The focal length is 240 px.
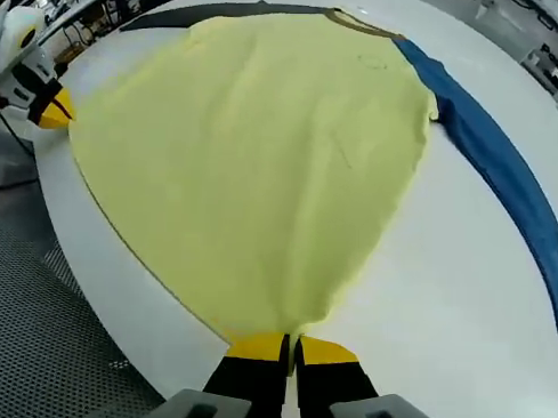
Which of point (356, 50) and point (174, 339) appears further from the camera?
point (356, 50)

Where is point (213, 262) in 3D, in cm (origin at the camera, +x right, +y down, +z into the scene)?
(-3.7, 3.0, 13.2)

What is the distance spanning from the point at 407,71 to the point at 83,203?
35.5 cm

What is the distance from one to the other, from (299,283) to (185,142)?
13.1cm

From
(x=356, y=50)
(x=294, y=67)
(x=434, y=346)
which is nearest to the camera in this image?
(x=434, y=346)

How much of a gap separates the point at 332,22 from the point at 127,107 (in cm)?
30.3

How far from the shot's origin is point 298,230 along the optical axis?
5.45 inches

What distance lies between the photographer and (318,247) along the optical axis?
0.134 m

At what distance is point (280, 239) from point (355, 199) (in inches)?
2.13

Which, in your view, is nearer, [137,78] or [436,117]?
[436,117]

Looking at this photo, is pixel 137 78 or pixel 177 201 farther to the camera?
pixel 137 78

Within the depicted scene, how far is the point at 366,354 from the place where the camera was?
10.9cm

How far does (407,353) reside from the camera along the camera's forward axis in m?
0.107

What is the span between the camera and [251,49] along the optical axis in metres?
0.230

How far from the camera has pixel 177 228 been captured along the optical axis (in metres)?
0.141

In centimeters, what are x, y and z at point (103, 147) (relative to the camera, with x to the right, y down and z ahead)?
(-16.3, -6.0, 17.5)

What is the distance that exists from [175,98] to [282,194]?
0.146 m

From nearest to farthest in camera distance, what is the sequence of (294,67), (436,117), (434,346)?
(434,346), (436,117), (294,67)

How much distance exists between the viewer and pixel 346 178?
153 mm

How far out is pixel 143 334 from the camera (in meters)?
0.113

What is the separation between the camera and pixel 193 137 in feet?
0.564

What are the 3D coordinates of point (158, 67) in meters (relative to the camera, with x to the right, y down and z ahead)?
(-0.144, -0.170, 0.225)

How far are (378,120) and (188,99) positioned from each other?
16.6 centimetres
